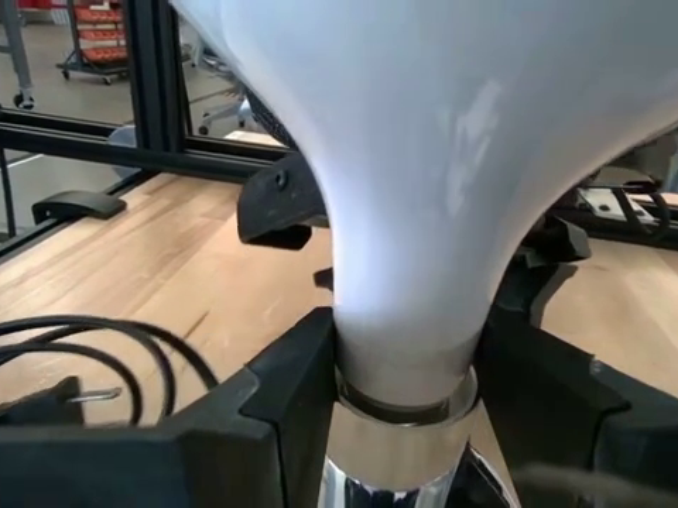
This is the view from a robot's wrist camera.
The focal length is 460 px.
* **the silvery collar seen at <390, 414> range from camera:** 95 millimetres
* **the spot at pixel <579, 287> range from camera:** 313 millimetres
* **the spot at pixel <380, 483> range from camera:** 99 millimetres
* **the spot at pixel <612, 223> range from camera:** 382 millimetres
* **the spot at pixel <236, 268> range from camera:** 296 millimetres
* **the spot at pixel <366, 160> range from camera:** 67 millimetres
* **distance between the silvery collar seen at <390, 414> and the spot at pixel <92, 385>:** 156 millimetres
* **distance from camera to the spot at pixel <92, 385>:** 199 millimetres
